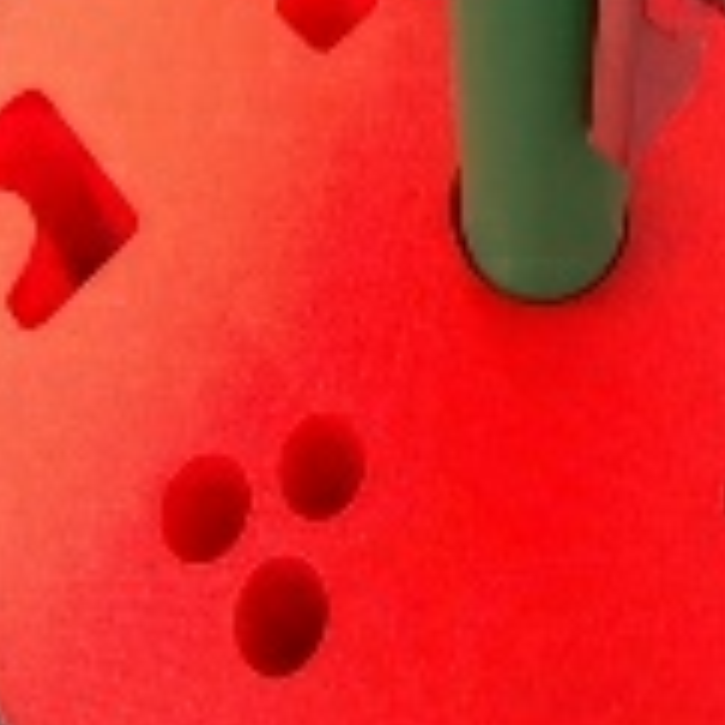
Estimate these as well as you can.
Depth to the spot at <386, 332>, please. A rough figure will do. Tell me briefly. Measured from the camera, the spot at <386, 332> is 173 millimetres away.
Can you tell how far the spot at <620, 284> is from the camera? A rough figure will do. Tell me briefly. The spot at <620, 284> is at a depth of 170 millimetres.
depth from camera for the spot at <434, 398>
A rough figure will do. Tell me briefly. The spot at <434, 398> has a depth from the camera of 167 millimetres.
Is the spot at <50, 110> more remote from the camera than the spot at <248, 524>? True or false? True
